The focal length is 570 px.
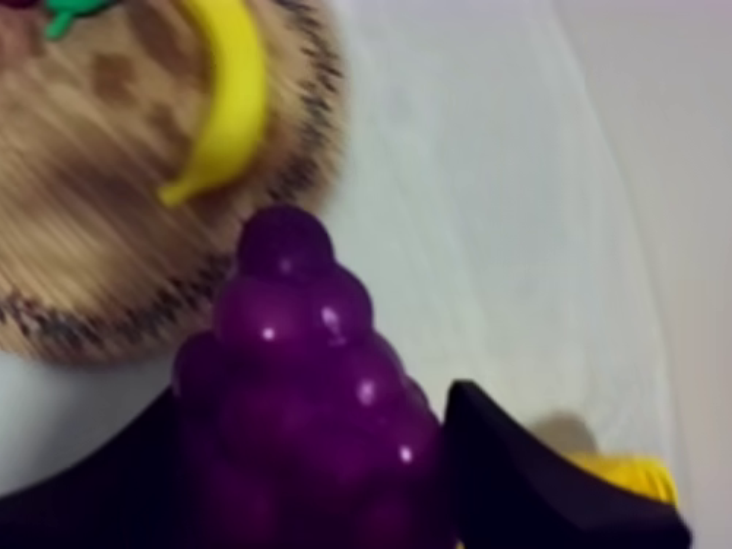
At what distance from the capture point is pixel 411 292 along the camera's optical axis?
0.352 m

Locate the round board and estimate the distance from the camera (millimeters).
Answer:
(12, 205), 252 millimeters

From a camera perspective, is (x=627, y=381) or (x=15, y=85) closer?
(x=15, y=85)

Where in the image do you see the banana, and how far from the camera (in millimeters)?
(225, 104), 275 millimeters

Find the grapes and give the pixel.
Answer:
(304,396)

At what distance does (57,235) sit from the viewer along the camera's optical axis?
0.261m

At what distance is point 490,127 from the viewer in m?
0.380

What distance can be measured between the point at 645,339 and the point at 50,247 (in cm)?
43.8

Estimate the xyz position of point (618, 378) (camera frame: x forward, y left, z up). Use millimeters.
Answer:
(420, -203, -83)

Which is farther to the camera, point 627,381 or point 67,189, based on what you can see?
point 627,381

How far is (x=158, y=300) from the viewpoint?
28.0cm

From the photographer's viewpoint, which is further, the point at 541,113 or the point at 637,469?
the point at 541,113

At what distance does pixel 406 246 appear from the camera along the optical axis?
1.154 feet

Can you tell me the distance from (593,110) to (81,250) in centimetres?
38.3

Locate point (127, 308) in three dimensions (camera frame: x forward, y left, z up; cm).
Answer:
(27.3, 12.2, -1.8)

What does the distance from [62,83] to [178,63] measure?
0.067 m

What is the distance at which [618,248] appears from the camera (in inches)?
16.67

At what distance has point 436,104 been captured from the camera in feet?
1.198

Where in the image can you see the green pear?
[70,15]

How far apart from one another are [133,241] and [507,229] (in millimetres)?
241

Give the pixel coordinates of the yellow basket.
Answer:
(633,473)

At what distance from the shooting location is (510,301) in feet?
1.248

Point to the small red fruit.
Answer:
[15,2]
